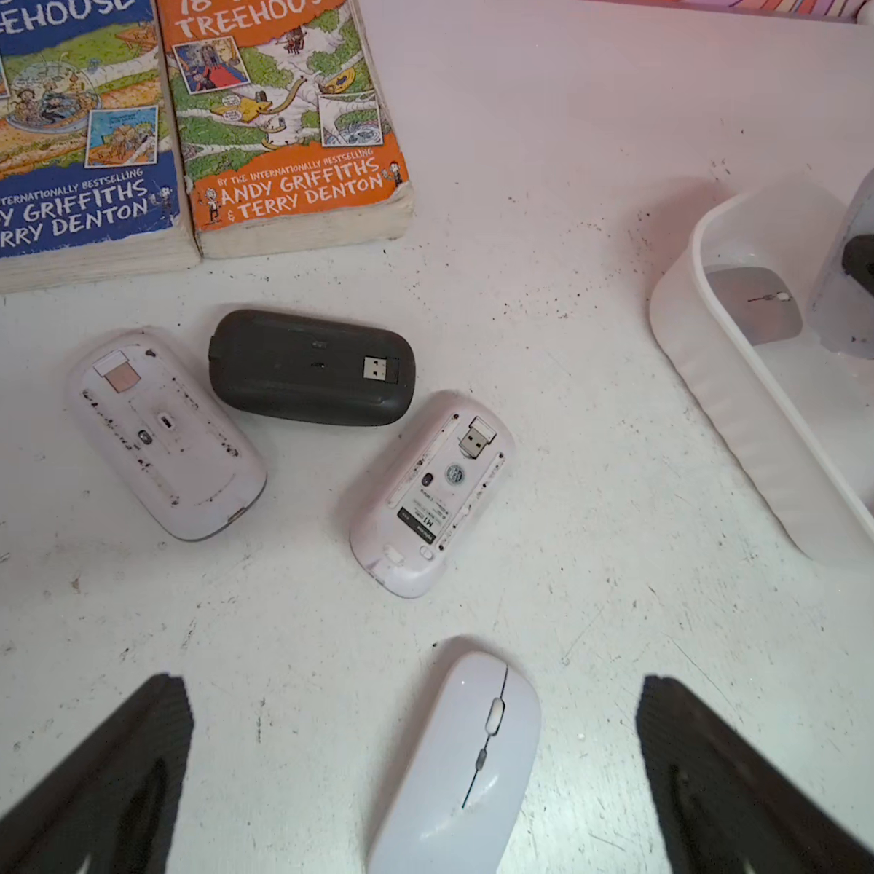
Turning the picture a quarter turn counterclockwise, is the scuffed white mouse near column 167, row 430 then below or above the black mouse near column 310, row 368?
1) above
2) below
2
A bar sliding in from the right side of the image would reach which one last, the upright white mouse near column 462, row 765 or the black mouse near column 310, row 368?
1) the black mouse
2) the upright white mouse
1
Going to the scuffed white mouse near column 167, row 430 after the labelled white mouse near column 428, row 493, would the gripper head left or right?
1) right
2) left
2
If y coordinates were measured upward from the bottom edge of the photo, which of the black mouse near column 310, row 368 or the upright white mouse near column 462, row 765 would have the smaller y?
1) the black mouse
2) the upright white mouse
2
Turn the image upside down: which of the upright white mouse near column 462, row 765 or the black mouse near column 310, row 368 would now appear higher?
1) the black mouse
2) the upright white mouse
2
